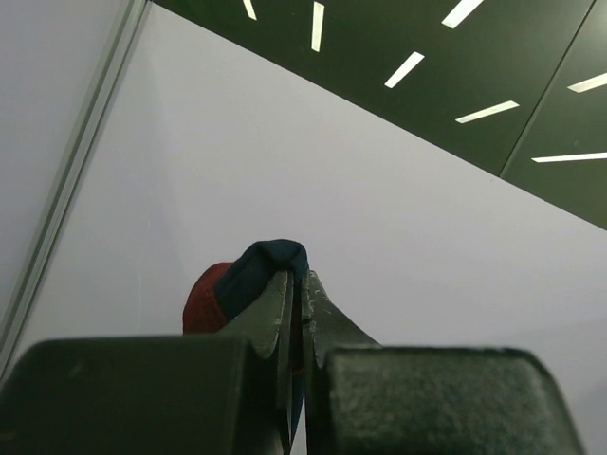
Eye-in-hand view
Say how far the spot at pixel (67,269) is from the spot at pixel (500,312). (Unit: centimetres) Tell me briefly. Around 81.9 centimetres, point to point.
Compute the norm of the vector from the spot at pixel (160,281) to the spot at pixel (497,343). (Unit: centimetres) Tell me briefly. approx 64.8 centimetres
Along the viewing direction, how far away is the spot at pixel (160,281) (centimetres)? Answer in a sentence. That's 68.6 centimetres.
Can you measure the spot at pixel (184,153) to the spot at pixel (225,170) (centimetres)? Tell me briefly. Roughly 7.6 centimetres in a straight line.
